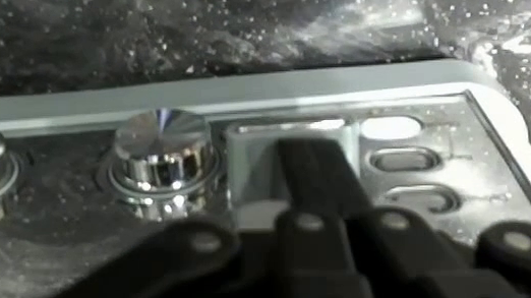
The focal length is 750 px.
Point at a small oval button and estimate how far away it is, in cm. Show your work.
Position in the image: (391, 126)
Edges: (361, 128), (421, 128)
Size in pixels = 421 - 361 = 60 px
Physical size: about 1.7 cm
Distance = focal length * physical size / size in pixels = 750 * 1.7 / 60 = 21.2 cm
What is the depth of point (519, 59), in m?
0.25
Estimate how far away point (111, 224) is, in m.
0.19
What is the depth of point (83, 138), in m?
0.22
